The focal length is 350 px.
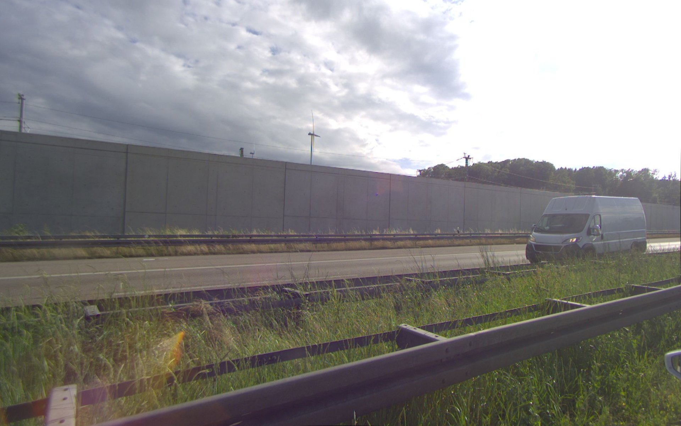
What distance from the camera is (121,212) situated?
807 inches

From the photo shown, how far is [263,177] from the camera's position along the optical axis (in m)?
25.0

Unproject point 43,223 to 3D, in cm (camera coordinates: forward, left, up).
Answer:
(1862, 1598, -39)

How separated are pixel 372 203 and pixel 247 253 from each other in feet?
51.7

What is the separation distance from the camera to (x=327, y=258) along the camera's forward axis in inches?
551

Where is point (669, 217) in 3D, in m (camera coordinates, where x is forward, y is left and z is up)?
(68.44, -64.05, -0.27)

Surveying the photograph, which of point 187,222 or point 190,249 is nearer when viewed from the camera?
point 190,249

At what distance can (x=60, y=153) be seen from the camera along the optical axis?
19.0m

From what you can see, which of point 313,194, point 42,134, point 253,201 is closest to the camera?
point 42,134

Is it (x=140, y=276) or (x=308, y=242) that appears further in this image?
(x=308, y=242)

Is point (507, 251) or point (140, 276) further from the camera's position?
point (507, 251)

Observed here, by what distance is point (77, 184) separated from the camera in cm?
1938

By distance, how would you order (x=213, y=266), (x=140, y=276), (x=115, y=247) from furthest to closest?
(x=115, y=247)
(x=213, y=266)
(x=140, y=276)

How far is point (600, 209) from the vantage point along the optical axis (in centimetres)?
1415

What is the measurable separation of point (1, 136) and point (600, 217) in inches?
1109

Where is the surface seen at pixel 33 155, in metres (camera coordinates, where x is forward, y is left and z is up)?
(18.42, 16.31, 3.04)

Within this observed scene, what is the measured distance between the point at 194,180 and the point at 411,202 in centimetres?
1897

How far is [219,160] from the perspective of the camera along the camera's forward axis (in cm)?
2342

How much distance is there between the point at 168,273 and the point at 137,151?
14397mm

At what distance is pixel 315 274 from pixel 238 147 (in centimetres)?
5356

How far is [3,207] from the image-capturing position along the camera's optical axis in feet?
58.4

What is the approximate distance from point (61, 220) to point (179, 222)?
588cm

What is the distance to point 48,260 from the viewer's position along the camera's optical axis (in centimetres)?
1270
